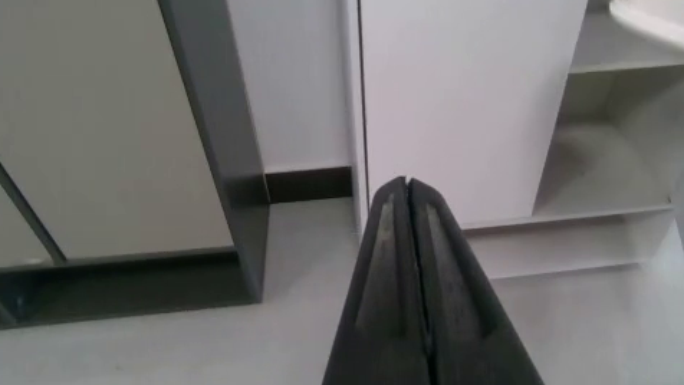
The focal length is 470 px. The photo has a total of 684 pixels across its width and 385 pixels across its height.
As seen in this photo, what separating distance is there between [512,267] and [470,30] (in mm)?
514

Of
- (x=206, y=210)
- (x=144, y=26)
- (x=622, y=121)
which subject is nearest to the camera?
(x=144, y=26)

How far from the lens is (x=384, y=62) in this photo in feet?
1.955

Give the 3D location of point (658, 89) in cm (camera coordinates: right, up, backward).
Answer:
(57.0, 18.5, -80.7)

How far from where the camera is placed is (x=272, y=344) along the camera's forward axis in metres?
0.837

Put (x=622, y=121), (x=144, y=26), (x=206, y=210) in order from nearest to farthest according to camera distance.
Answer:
(x=144, y=26), (x=206, y=210), (x=622, y=121)

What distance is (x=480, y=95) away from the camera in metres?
0.641

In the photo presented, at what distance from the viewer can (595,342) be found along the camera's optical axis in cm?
80.5

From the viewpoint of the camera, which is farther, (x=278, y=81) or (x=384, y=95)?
(x=278, y=81)

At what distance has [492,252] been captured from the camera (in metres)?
0.924

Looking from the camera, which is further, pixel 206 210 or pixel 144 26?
pixel 206 210

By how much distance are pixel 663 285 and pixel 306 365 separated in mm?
722

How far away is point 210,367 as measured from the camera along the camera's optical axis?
80.9 centimetres

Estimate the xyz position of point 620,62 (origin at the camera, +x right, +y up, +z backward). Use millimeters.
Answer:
(403, 189, -656)

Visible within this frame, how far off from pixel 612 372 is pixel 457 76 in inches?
22.71

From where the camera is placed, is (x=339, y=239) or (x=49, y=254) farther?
(x=339, y=239)

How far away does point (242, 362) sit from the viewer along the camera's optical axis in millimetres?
811

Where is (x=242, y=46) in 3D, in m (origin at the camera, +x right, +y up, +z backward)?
(-0.185, 0.272, -0.898)

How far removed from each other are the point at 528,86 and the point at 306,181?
580mm

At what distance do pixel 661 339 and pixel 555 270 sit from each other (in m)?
0.219

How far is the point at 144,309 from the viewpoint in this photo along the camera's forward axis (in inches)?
34.33

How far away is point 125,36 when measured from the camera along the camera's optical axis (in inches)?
21.77

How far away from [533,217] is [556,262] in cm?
17.1
